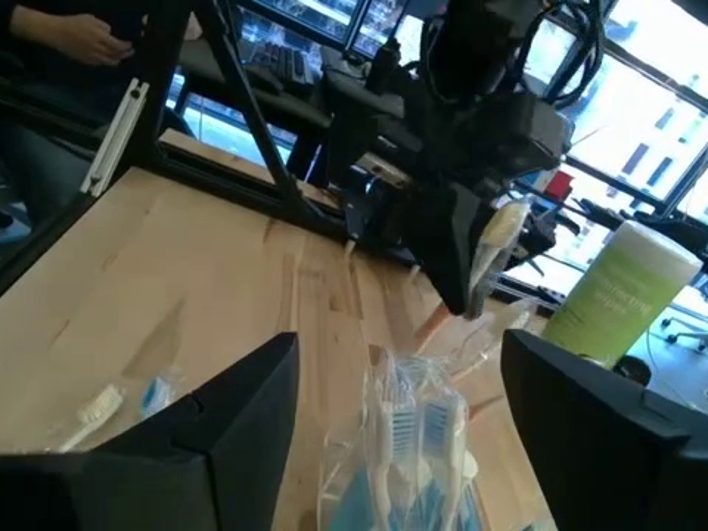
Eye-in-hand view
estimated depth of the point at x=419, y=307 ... 63 cm
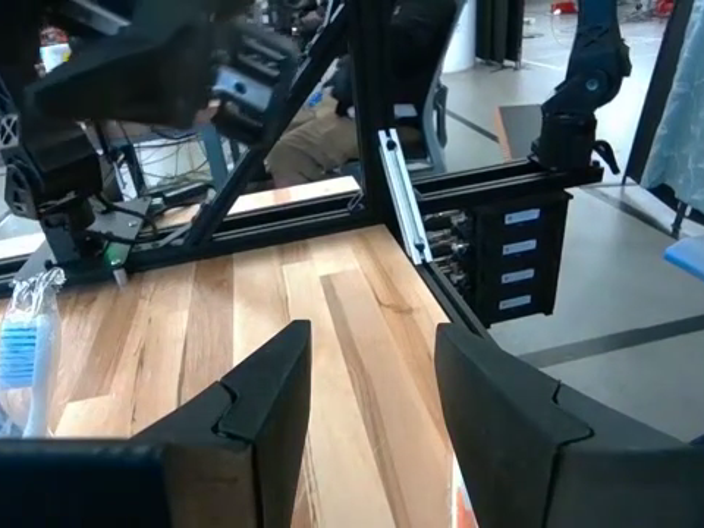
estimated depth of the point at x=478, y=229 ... 61 cm
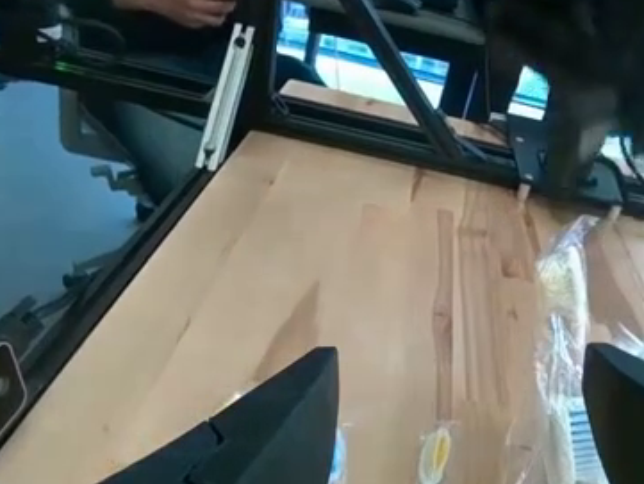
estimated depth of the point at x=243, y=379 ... 35 cm
